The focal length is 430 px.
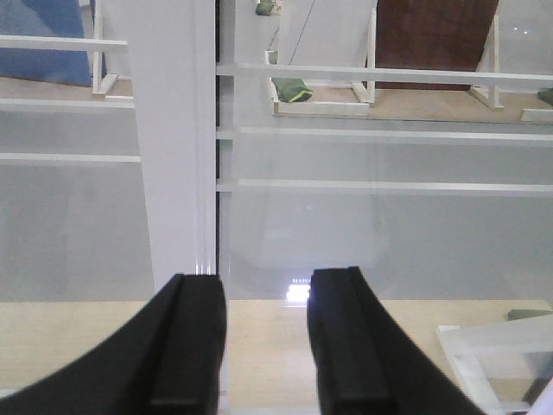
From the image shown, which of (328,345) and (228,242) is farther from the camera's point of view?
(228,242)

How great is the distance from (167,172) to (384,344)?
14.96 inches

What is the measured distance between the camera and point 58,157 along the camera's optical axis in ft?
1.584

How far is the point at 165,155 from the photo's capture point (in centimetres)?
42.7

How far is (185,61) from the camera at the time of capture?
376 mm

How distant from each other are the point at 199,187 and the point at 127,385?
1.268ft

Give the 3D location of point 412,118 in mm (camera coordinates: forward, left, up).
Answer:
(435, -145, 72)

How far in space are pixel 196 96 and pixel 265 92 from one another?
0.220 ft

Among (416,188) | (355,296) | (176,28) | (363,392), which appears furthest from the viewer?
(416,188)

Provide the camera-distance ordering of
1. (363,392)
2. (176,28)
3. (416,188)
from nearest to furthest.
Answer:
(363,392) < (176,28) < (416,188)

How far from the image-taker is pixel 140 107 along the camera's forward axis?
40.2cm

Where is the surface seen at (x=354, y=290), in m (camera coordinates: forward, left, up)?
(0.100, -0.020, -0.023)

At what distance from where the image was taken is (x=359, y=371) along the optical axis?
76 mm

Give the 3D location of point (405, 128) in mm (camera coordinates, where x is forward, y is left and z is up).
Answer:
(443, -141, 63)

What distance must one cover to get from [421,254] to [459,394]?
512 millimetres

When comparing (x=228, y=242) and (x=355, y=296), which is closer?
(x=355, y=296)

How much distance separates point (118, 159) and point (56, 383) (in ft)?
1.391

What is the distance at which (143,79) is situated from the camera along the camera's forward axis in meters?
0.386

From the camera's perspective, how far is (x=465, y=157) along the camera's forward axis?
0.470 metres

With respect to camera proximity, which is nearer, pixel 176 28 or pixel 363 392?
pixel 363 392

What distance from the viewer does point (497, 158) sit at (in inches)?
18.63

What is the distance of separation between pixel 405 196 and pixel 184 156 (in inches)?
10.02

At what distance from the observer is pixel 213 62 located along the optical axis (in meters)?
0.377
